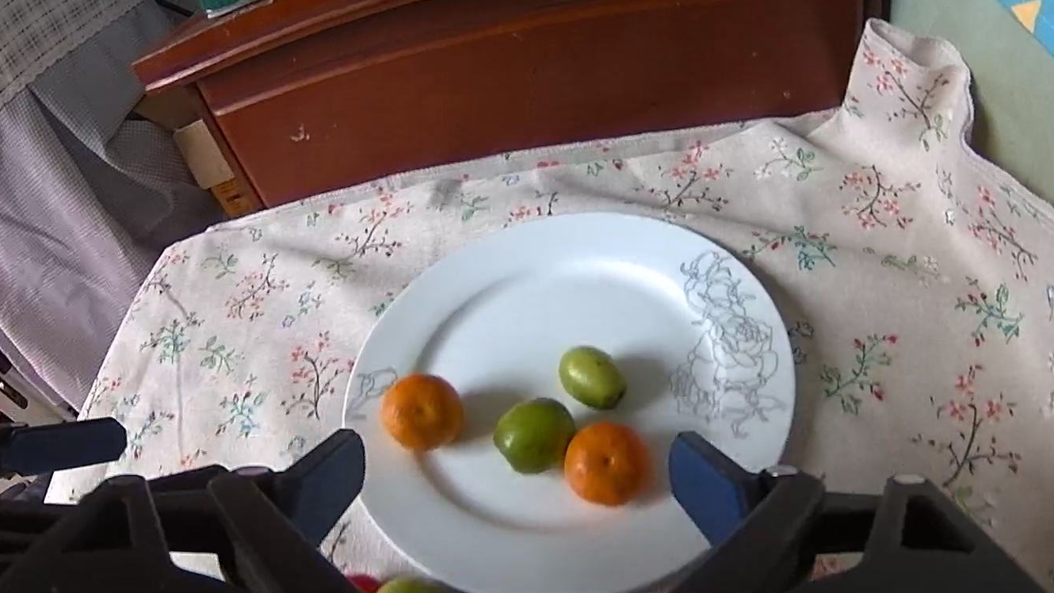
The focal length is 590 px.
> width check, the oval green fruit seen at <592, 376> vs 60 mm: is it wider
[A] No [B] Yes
[A] No
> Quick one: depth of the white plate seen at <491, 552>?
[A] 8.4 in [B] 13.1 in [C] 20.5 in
[A] 8.4 in
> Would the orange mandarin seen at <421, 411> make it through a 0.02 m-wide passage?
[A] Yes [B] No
[B] No
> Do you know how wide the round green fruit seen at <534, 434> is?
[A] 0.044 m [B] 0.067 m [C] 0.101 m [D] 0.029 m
[D] 0.029 m
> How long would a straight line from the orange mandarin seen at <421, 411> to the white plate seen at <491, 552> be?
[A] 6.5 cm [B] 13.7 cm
[A] 6.5 cm
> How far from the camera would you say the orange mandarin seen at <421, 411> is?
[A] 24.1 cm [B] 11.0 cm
[A] 24.1 cm
